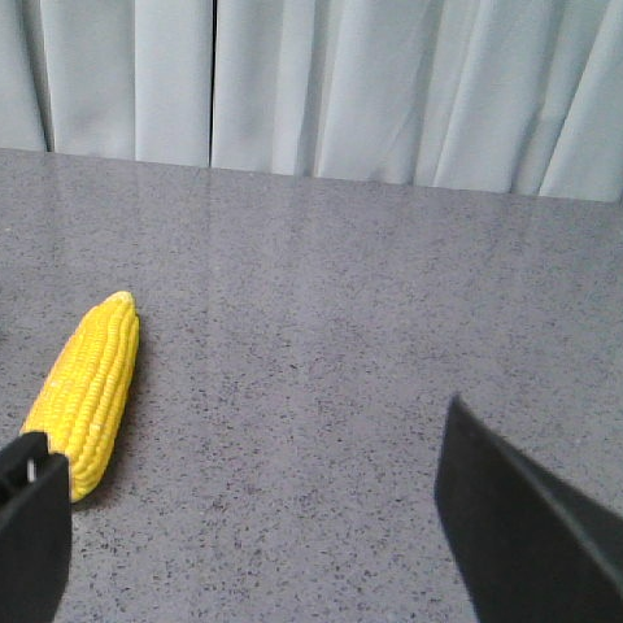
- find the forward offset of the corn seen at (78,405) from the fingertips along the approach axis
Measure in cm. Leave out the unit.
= 21.4
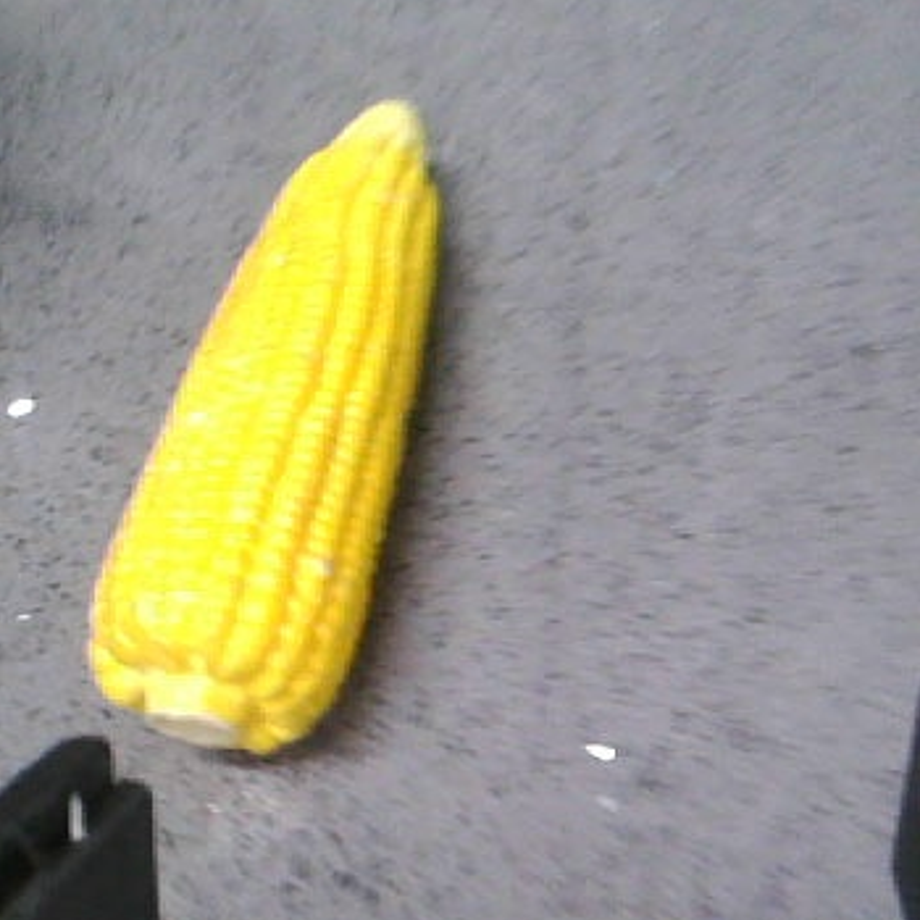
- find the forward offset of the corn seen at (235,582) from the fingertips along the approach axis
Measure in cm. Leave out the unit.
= 11.8
